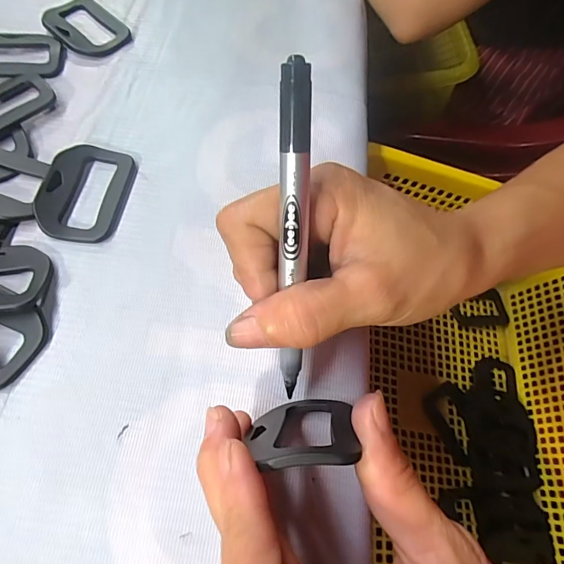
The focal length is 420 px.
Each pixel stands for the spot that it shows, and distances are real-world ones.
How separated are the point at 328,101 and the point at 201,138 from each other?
0.277 ft

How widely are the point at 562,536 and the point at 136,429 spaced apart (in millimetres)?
326

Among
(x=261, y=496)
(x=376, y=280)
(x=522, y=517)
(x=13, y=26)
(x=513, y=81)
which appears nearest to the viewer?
(x=261, y=496)

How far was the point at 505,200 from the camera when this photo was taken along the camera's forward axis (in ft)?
0.642

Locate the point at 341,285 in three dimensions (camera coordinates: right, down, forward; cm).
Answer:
(2.0, 0.1, 14.6)

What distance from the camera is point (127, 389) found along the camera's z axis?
0.607ft

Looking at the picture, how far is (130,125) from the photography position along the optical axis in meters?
0.253

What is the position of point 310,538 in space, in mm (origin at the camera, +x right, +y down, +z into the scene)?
(11, 101, 165)

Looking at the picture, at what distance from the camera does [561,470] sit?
326 mm

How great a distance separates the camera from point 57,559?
155 mm

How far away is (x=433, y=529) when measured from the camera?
12.9 centimetres

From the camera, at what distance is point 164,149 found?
0.246 metres

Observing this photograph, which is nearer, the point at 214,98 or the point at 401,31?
the point at 214,98

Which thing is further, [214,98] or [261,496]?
[214,98]

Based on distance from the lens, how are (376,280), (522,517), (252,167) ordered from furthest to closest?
(522,517), (252,167), (376,280)

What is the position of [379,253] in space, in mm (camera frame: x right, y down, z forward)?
(35, -10, 152)

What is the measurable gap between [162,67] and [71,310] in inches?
6.87

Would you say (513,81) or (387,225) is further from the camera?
(513,81)

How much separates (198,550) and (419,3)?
1.218 feet

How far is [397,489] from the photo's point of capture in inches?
5.14

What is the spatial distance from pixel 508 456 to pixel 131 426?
0.999ft

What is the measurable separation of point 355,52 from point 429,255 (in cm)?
20.6

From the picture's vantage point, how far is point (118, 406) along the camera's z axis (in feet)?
0.595
